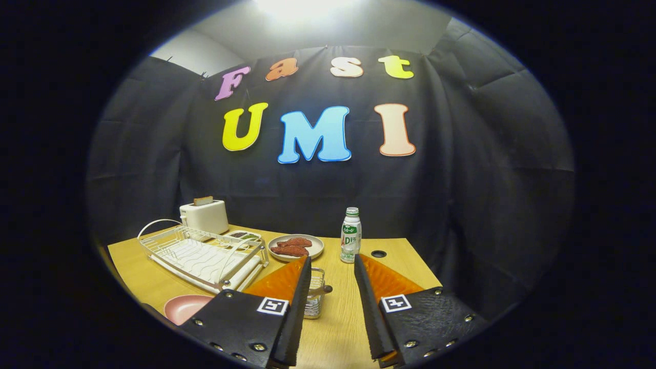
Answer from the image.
Prompt: Now determine: the spot at (313, 84) or the white toaster at pixel (205, 216), which is farther from the camera?
A) the spot at (313, 84)
B) the white toaster at pixel (205, 216)
Response: A) the spot at (313, 84)

Prompt: Now determine: the spot at (301, 127) or the upright drink bottle at pixel (351, 236), which is farther from the camera?
A) the upright drink bottle at pixel (351, 236)
B) the spot at (301, 127)
Response: B) the spot at (301, 127)

Prompt: Now determine: the spot at (266, 100) or the spot at (402, 268), which is farther from the camera?
A) the spot at (402, 268)
B) the spot at (266, 100)
Response: B) the spot at (266, 100)

Prompt: Now determine: the spot at (299, 254) or the spot at (275, 208), which is farther from the camera?
A) the spot at (299, 254)
B) the spot at (275, 208)
Response: B) the spot at (275, 208)

